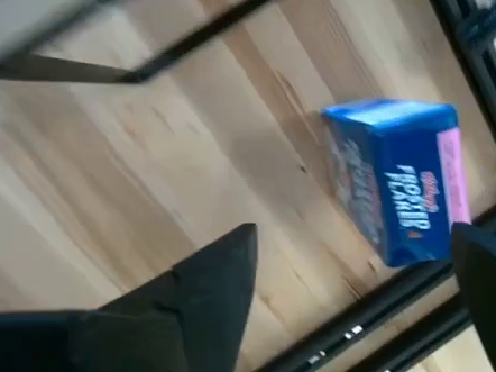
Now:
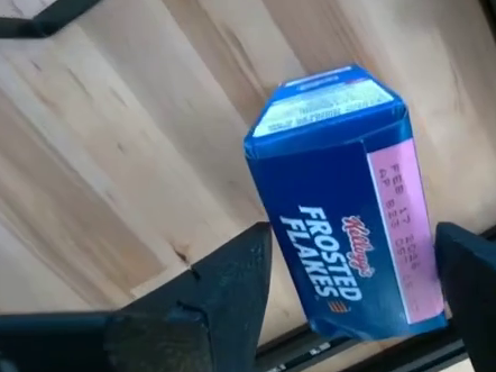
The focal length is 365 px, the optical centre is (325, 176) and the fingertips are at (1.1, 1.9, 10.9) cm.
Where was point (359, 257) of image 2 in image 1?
[430, 199]
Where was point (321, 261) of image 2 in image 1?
[407, 201]
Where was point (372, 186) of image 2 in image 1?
[438, 153]
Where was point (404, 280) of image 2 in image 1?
[452, 215]
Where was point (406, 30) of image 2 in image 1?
[408, 75]
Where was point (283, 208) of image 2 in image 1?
[387, 167]
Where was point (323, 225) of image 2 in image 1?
[411, 177]
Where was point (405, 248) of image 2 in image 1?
[455, 193]
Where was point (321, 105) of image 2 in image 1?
[398, 111]
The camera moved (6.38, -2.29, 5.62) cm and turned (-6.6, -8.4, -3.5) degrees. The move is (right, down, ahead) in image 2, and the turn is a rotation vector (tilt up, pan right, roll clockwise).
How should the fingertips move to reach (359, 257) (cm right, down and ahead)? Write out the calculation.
Match in image 1: (430, 199)
Lens distortion: small
Corrected for the turn = (430, 199) rotated by (6.6, 8.4, 3.5) degrees = (490, 165)
Shift in x = 490 - 359 = 131 px
Pixels from centre = 490 - 325 = 165 px
Depth = (focal length * move right - pixels from centre * move ahead) / shift = (365 * 6.38 - 165 * 5.62) / 131 = (2328.7 - 927.3) / 131 = 1401.4 / 131 = 10.7 cm
Right of the camera = (x - centre x) * depth / focal length = (359 - 325) * 10.7 / 365 = 1.0 cm
Down from the camera = (y - centre y) * depth / focal length = (257 - 176) * 10.7 / 365 = 2.4 cm
From the fingertips = (right, down, depth) - fingertips = (1.0, 2.4, 10.7) - (1.1, 1.9, 10.9) = (-0.1, 0.5, -0.2) cm
Between the fingers? yes
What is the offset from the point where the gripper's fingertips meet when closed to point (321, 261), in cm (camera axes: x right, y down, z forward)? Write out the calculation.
Match in image 1: (407, 201)
Lens distortion: small
Corrected for the turn = (407, 201) rotated by (6.6, 8.4, 3.5) degrees = (465, 166)
Shift in x = 465 - 321 = 144 px
Pixels from centre = 465 - 325 = 140 px
Depth = (focal length * move right - pixels from centre * move ahead) / shift = (365 * 6.38 - 140 * 5.62) / 144 = (2328.7 - 786.8) / 144 = 1541.9 / 144 = 10.7 cm
Right of the camera = (x - centre x) * depth / focal length = (321 - 325) * 10.7 / 365 = -0.1 cm
Down from the camera = (y - centre y) * depth / focal length = (261 - 176) * 10.7 / 365 = 2.5 cm
From the fingertips = (right, down, depth) - fingertips = (-0.1, 2.5, 10.7) - (1.1, 1.9, 10.9) = (-1.2, 0.6, -0.2) cm
Between the fingers? yes
